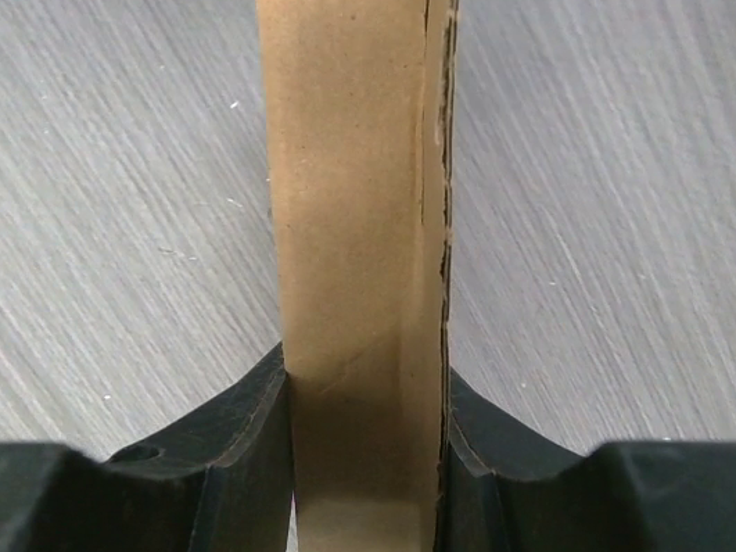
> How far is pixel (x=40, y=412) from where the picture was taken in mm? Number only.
243
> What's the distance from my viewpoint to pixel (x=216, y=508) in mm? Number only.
65
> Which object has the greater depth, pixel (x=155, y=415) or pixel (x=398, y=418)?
pixel (x=155, y=415)
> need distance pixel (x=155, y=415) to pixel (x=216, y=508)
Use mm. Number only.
205
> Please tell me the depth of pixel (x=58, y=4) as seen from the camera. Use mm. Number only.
222
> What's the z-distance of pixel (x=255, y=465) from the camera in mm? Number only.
86
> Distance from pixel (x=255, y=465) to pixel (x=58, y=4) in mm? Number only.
223
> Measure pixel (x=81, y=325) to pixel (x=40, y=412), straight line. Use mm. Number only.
45
